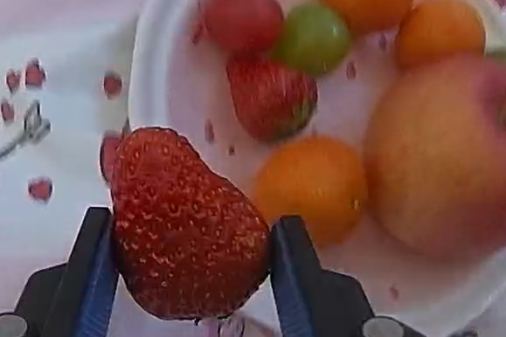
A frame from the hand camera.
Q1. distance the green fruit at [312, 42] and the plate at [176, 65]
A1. ~56 millimeters

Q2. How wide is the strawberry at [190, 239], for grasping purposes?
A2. ~31 millimeters

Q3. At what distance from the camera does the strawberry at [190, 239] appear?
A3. ~104 millimeters

